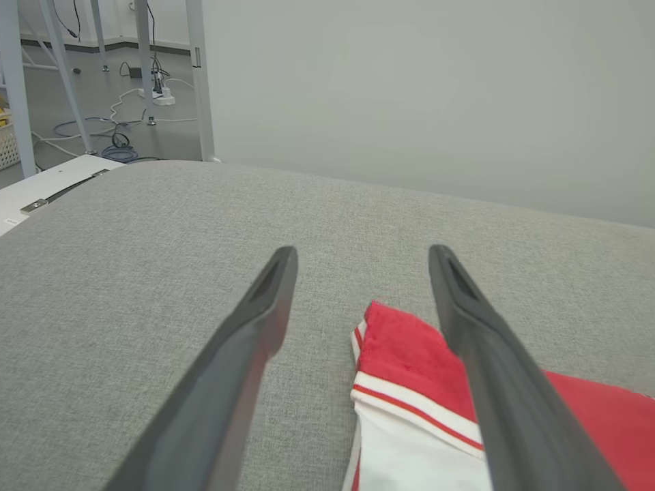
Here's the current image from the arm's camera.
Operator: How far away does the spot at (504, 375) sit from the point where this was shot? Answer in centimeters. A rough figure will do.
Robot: 6
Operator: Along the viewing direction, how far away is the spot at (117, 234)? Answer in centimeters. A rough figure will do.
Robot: 32
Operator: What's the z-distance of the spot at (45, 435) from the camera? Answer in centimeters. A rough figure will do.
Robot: 18
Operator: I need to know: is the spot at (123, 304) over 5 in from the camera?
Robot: yes
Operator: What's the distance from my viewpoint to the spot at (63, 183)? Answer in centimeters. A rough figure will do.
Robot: 74
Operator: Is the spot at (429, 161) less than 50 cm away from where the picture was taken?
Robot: no
